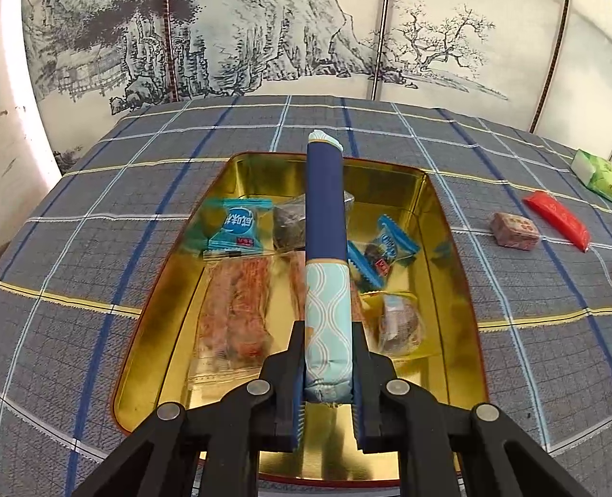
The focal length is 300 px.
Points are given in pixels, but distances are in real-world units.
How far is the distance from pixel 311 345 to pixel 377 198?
0.207 m

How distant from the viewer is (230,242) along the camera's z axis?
0.224 m

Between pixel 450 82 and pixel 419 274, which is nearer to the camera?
pixel 419 274

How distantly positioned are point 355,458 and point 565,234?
0.352m

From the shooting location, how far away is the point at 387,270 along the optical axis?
208 mm

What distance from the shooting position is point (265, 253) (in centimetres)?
22.0

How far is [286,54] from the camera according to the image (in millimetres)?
572

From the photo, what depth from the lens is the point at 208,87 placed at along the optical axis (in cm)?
61.2

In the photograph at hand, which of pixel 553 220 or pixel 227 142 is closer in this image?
pixel 553 220

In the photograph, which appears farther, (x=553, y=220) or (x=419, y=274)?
(x=553, y=220)

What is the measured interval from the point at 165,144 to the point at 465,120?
56.5 cm

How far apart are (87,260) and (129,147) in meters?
0.244

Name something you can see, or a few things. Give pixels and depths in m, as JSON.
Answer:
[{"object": "blue packet", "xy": [235, 227], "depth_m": 0.221}, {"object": "gold tin", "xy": [451, 266], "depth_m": 0.175}, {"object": "long snack packet", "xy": [327, 237], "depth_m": 0.106}]

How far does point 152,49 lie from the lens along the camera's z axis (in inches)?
20.15

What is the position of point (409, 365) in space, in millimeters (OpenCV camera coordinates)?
(64, 73, 166)

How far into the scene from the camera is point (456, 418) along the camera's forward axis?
6.2 centimetres

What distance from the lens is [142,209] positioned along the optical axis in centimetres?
27.7

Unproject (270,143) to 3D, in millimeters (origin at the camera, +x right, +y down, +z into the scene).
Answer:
(-48, -138, 373)
